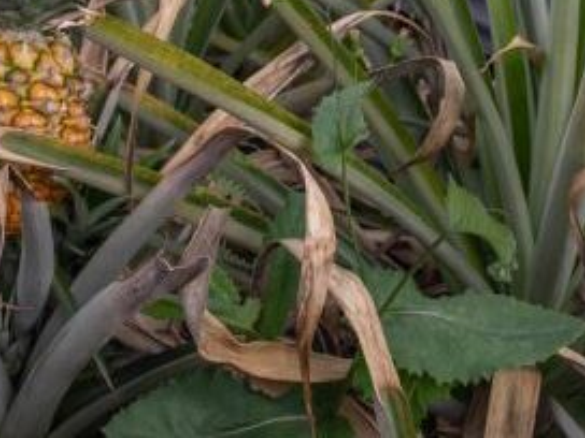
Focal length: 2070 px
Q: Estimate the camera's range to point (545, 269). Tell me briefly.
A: From the viewpoint of this photo, point (545, 269) is 1556mm away.
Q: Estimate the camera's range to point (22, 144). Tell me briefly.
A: From the viewpoint of this photo, point (22, 144) is 1427mm away.
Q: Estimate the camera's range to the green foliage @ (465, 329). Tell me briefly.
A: From the viewpoint of this photo, the green foliage @ (465, 329) is 1446mm away.
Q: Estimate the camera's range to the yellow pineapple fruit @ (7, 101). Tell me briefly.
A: From the viewpoint of this photo, the yellow pineapple fruit @ (7, 101) is 1456mm away.
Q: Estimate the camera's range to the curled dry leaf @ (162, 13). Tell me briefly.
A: From the viewpoint of this photo, the curled dry leaf @ (162, 13) is 1561mm away.
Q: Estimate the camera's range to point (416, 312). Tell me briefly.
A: From the viewpoint of this photo, point (416, 312) is 1470mm away.
